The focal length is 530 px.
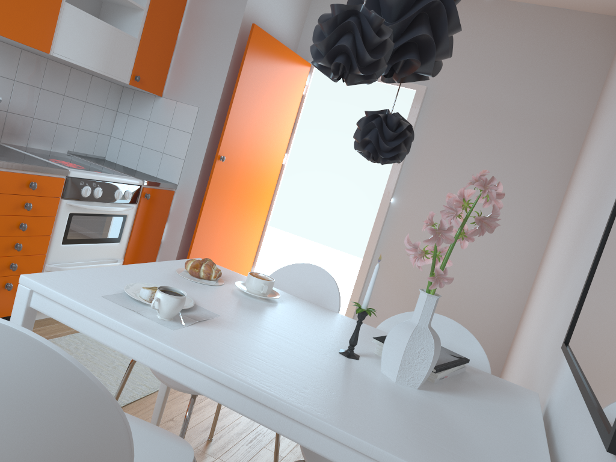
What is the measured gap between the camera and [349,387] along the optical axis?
4.04 ft

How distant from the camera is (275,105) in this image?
3985 mm

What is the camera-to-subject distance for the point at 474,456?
107cm

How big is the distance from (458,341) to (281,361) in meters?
0.82

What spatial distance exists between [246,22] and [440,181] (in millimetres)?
1775

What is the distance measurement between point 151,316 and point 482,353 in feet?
3.63

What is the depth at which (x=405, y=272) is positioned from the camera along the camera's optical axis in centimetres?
401

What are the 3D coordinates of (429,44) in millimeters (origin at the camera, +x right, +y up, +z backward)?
(330, 436, -1284)

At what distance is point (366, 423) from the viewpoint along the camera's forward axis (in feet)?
3.51

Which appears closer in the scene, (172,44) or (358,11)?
(358,11)

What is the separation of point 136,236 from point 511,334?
8.70ft

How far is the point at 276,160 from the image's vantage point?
4.24m

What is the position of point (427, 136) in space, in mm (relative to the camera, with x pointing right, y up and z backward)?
(1006, 660, -3962)

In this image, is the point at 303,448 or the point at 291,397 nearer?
the point at 291,397

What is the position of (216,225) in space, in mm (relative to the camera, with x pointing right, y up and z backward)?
(-540, -6, -3802)

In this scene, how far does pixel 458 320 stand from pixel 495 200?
2732 millimetres

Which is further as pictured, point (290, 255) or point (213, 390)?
point (290, 255)

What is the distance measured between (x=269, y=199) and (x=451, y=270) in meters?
1.52

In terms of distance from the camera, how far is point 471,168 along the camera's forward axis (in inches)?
151

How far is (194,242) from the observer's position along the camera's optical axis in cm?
363

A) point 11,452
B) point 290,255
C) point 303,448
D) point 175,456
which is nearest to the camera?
point 11,452

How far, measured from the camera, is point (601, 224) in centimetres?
174

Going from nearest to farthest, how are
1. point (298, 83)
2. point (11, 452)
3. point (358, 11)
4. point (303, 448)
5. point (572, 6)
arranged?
point (11, 452) → point (358, 11) → point (303, 448) → point (572, 6) → point (298, 83)
